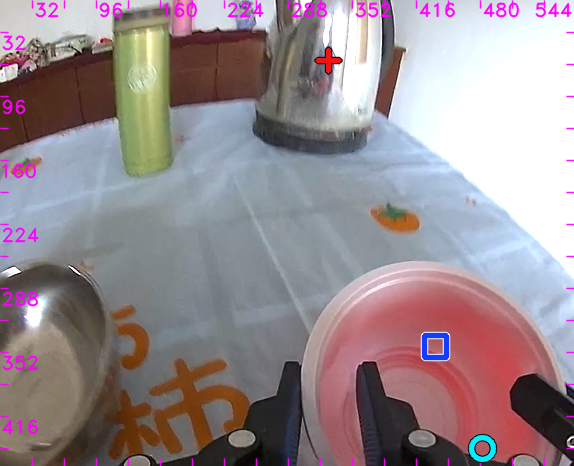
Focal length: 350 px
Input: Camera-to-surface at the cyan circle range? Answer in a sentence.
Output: In camera coordinates, the surface at the cyan circle has a depth of 0.126 m.
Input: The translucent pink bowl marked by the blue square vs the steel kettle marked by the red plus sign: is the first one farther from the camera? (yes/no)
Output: no
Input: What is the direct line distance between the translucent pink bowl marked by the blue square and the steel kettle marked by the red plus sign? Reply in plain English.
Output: Straight-line distance, the translucent pink bowl marked by the blue square to the steel kettle marked by the red plus sign: 0.345 m.
